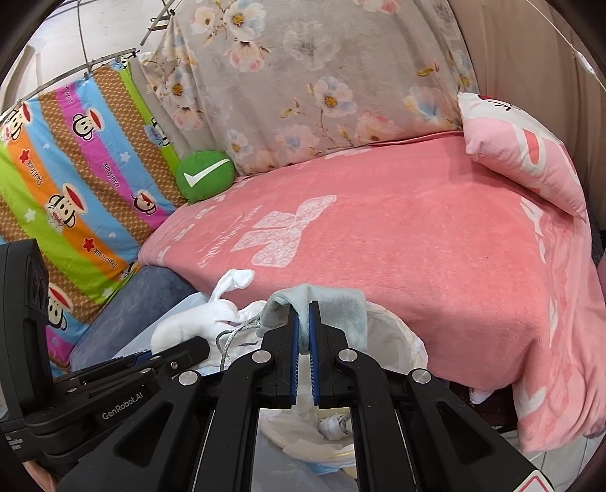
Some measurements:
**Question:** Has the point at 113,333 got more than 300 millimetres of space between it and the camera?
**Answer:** Yes.

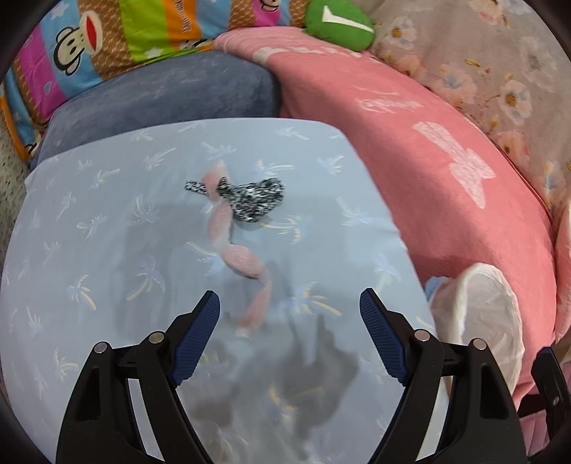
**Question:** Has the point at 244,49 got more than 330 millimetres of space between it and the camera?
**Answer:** Yes.

